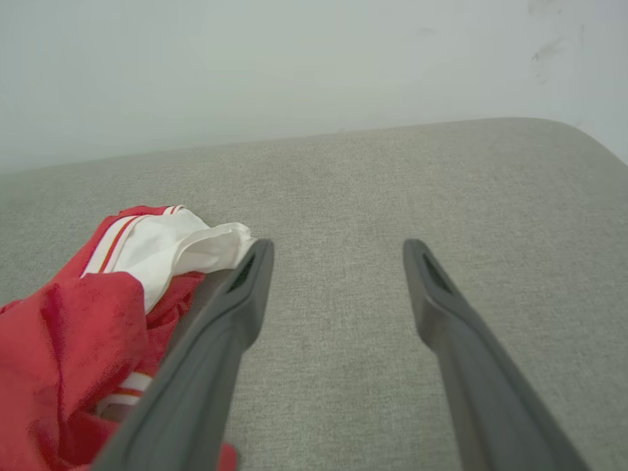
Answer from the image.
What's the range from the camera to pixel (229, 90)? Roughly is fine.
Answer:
551 mm
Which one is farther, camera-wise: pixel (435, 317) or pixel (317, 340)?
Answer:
pixel (317, 340)
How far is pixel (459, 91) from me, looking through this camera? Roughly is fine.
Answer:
544 mm
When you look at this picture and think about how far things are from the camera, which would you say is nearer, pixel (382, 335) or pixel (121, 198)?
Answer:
pixel (382, 335)
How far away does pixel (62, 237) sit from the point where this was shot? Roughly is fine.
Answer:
332 mm
